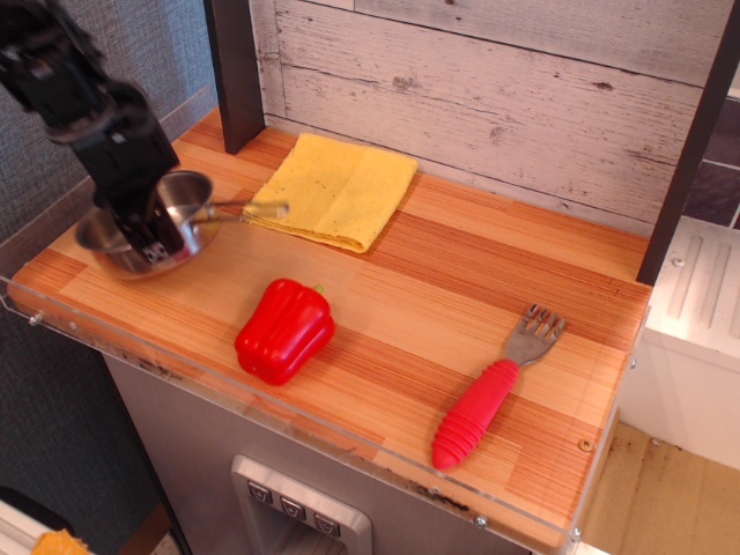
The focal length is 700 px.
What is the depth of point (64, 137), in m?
0.368
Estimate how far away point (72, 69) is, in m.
0.353
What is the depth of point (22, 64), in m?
0.358
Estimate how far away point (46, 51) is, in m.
0.361
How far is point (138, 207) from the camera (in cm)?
38.8
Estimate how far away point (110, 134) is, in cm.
38.0
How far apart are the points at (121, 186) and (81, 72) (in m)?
0.066
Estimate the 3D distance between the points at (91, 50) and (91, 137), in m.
0.047
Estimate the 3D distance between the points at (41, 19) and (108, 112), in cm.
6.4
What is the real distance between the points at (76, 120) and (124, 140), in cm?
2.6
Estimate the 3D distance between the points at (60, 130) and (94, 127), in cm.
1.9
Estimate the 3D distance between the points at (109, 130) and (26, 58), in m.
0.052
